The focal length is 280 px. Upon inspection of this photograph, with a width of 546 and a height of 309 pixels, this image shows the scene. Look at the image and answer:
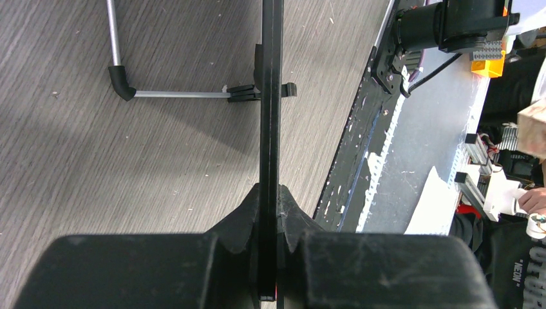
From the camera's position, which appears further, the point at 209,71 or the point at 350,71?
the point at 350,71

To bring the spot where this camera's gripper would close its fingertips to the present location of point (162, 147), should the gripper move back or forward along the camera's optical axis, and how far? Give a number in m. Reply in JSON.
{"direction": "forward", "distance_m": 0.086}

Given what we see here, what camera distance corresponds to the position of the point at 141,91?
0.218 metres

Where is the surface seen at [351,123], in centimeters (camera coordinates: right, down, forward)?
(11.6, -4.8, 40.8)

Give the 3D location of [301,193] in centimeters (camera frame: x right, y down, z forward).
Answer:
(3.6, 4.7, 35.5)

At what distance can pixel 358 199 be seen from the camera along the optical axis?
44.3 cm

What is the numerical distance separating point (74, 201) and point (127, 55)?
0.375 ft

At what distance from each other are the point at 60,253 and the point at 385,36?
0.488 meters

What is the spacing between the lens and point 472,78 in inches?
29.43

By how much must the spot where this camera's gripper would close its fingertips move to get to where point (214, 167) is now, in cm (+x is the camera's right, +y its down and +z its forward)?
(-5.4, -0.7, 12.0)

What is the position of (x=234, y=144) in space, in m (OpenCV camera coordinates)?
(-0.038, -0.012, 0.282)

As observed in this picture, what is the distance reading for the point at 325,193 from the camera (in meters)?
0.388

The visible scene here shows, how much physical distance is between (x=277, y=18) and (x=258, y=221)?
6.0cm

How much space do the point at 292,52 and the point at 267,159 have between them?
26.6cm

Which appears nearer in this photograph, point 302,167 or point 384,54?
point 302,167

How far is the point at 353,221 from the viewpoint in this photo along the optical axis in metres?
0.438

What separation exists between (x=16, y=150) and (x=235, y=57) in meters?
0.184

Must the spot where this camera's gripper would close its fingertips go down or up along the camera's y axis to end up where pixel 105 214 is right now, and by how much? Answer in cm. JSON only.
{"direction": "down", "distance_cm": 2.7}

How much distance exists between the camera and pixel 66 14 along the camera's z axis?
18.4cm

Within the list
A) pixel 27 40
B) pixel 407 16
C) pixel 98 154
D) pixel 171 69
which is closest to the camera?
pixel 27 40

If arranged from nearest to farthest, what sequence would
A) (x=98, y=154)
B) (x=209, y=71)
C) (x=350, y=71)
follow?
(x=98, y=154)
(x=209, y=71)
(x=350, y=71)

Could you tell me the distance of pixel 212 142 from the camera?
0.266 metres

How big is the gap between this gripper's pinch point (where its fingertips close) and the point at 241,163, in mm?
144

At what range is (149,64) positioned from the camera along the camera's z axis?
22.0 cm

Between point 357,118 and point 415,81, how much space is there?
0.198 metres

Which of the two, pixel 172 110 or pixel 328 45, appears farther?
pixel 328 45

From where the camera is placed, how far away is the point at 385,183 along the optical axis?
1.629 ft
